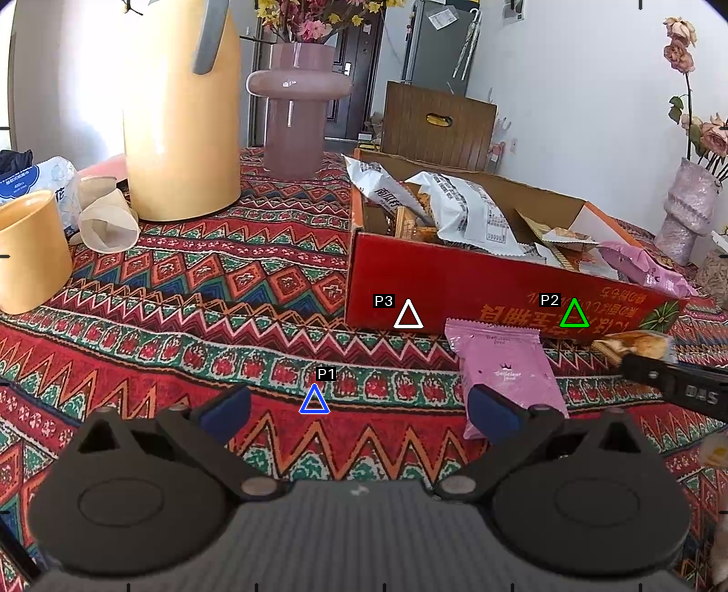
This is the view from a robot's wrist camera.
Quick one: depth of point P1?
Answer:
6.9 inches
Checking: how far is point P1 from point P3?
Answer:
3.2 inches
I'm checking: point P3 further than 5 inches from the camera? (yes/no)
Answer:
yes
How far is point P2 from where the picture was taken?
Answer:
8.4 inches
